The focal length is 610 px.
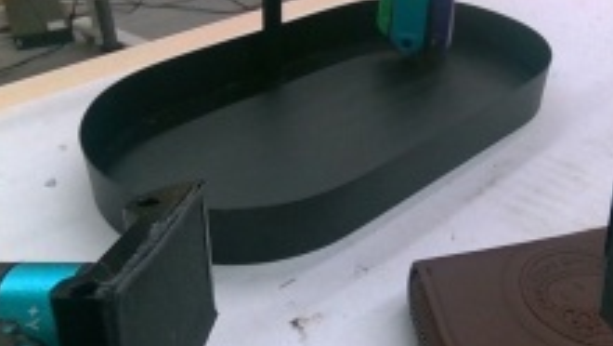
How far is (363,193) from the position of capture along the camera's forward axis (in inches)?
10.56

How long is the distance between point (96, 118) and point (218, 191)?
72 millimetres

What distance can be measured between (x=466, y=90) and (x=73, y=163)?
23.8 cm

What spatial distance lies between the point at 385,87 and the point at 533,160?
11.1 centimetres

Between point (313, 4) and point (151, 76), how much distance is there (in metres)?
0.235

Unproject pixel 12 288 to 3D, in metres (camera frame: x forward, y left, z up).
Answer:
(0.080, 0.038, -0.015)

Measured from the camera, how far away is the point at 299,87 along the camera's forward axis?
39.3cm

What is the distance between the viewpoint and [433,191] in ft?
0.987

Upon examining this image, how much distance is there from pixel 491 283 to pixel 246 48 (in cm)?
23.3

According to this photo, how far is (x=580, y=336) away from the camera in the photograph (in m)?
0.188

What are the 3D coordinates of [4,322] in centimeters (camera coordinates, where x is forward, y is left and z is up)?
(7.9, 3.8, -1.9)

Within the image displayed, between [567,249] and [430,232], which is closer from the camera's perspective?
[567,249]

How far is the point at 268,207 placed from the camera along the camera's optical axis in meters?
0.244

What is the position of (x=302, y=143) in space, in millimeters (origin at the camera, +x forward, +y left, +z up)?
(339, 2, 16)

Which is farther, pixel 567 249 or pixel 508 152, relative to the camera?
pixel 508 152

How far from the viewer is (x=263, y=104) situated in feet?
1.229

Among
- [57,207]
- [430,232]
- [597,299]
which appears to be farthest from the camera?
[57,207]

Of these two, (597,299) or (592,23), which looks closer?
(597,299)

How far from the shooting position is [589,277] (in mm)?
211

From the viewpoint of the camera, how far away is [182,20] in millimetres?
2217

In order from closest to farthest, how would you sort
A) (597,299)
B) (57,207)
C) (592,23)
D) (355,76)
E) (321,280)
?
(597,299) → (321,280) → (57,207) → (355,76) → (592,23)

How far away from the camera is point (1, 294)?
3.16 inches

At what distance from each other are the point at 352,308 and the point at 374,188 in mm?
60
